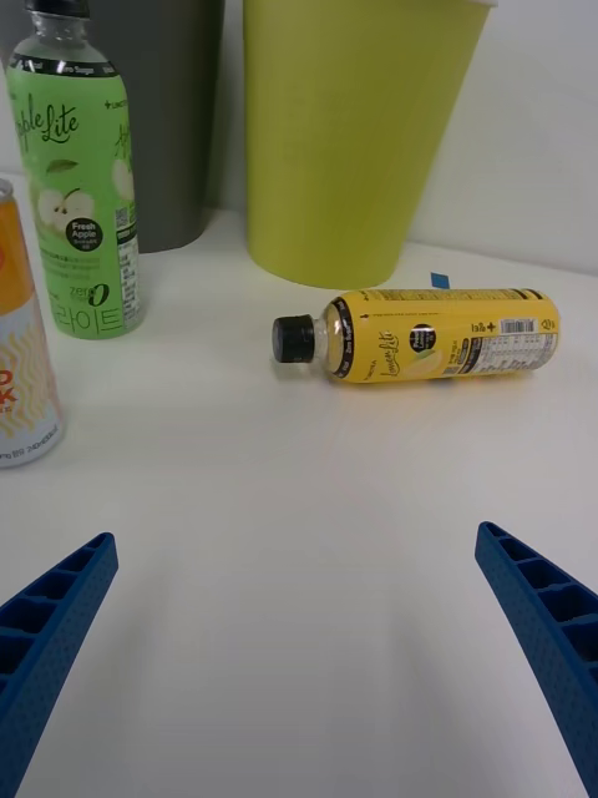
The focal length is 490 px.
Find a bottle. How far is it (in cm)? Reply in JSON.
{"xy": [75, 187], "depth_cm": 28.4}
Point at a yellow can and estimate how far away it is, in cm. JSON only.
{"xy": [424, 334], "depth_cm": 31.9}
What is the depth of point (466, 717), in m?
0.189
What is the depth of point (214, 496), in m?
0.256
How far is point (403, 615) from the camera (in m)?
0.218
